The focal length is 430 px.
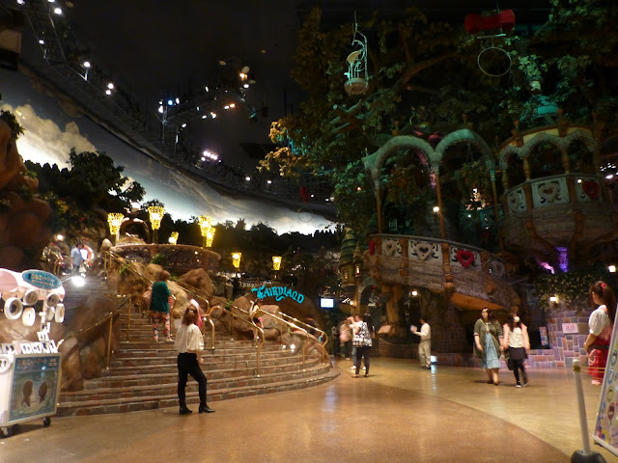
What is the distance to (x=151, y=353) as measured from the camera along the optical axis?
8875 millimetres

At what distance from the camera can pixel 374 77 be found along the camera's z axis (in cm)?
1639

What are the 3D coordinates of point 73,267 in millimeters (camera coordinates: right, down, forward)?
(-8881, 1368, 16141)

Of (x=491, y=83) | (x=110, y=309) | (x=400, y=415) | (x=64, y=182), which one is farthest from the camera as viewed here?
(x=64, y=182)

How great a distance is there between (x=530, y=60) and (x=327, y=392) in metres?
13.3

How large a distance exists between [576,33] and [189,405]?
16025 mm

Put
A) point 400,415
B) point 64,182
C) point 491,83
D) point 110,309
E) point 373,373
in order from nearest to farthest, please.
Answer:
1. point 400,415
2. point 110,309
3. point 373,373
4. point 491,83
5. point 64,182

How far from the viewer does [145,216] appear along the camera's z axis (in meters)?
30.5

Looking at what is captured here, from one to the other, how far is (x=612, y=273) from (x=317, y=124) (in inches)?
468

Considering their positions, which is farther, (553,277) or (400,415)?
(553,277)

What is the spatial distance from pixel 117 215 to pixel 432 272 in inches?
518

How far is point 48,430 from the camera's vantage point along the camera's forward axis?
211 inches

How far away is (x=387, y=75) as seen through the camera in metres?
16.4

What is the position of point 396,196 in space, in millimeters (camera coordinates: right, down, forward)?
(3323, -1340, 16250)

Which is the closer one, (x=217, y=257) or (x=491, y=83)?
(x=491, y=83)

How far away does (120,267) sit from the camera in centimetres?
1523

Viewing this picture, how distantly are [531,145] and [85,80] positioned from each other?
24208 millimetres

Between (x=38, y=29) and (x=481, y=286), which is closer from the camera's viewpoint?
(x=481, y=286)

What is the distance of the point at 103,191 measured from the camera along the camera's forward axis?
86.8 feet

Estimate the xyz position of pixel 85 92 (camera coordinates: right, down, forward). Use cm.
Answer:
(-1380, -861, 2638)

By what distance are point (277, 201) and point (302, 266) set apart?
44.1 ft

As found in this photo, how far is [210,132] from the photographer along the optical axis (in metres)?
38.0

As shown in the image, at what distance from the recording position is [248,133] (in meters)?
38.8
